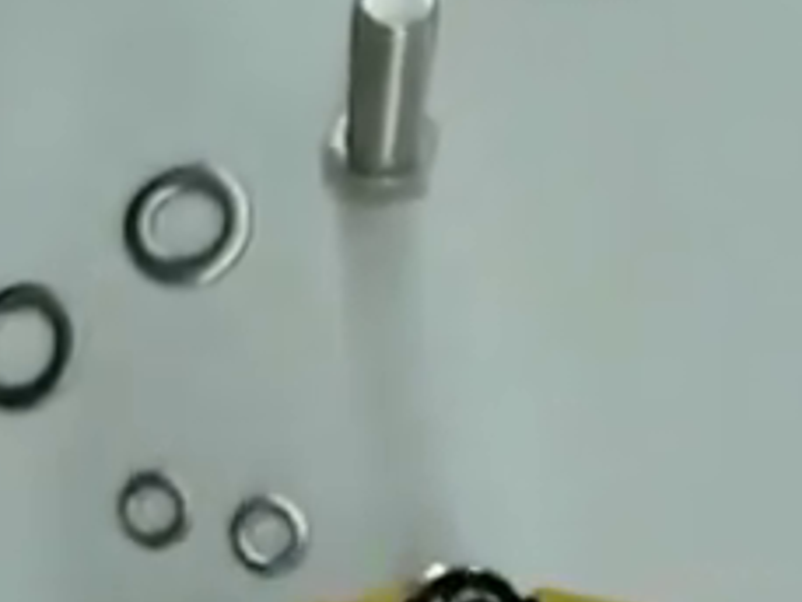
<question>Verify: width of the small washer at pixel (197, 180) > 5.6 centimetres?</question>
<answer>No.</answer>
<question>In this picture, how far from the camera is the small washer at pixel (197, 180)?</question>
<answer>20.3 centimetres.</answer>
